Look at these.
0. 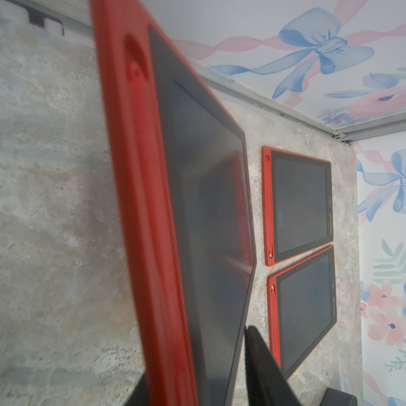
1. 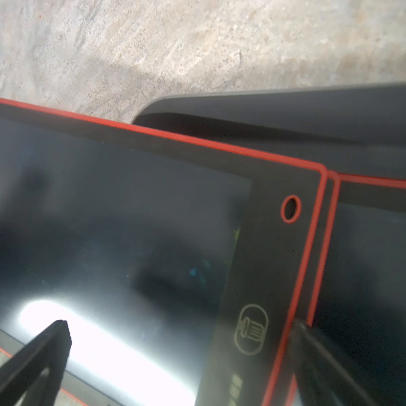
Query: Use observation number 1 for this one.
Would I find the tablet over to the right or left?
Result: Left
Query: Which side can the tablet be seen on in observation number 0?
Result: Right
